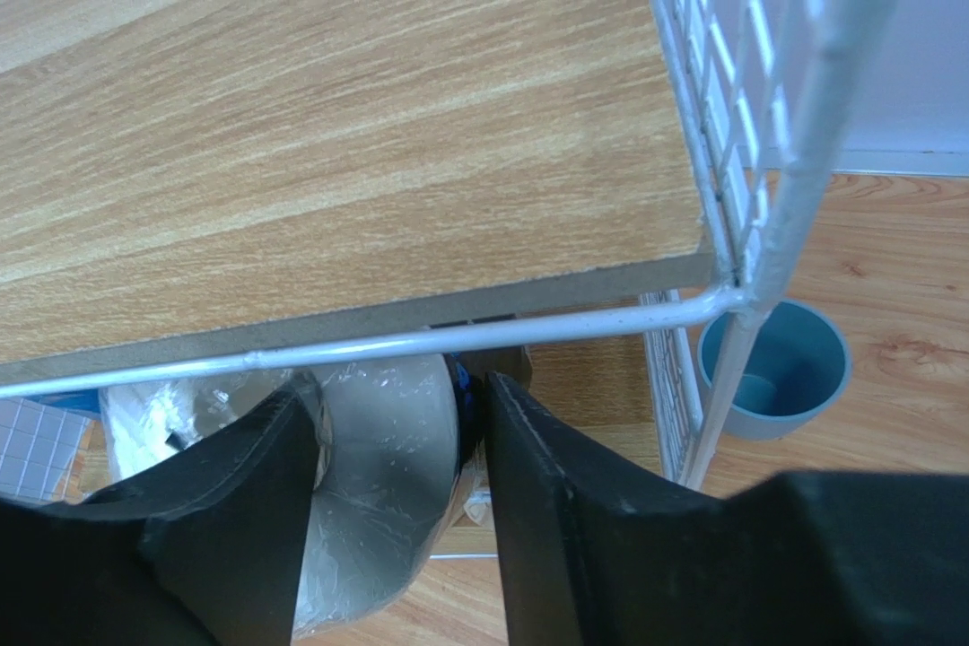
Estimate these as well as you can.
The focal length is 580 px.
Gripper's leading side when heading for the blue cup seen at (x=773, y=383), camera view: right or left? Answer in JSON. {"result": "right"}
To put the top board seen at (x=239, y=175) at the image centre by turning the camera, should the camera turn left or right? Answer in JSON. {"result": "left"}
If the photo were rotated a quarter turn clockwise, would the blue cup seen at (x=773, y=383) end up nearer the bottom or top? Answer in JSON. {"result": "bottom"}
